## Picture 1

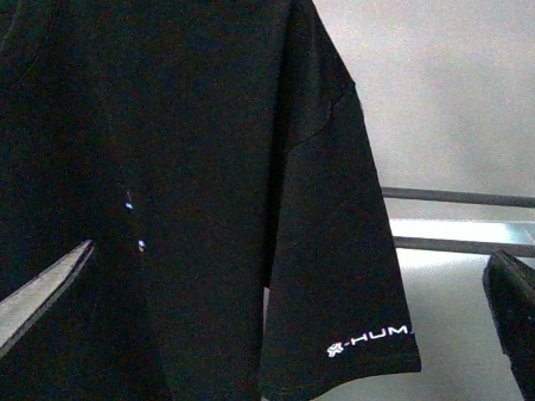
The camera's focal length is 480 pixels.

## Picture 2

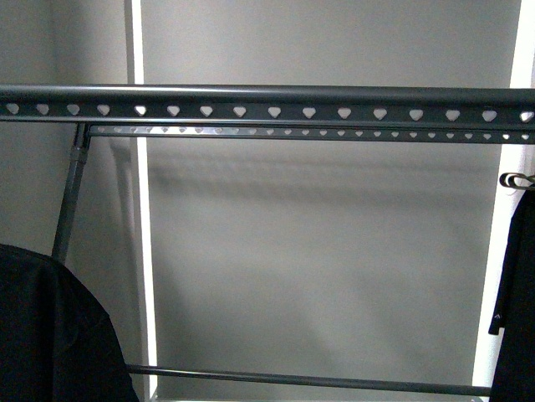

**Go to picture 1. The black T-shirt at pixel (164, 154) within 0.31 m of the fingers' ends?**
Yes.

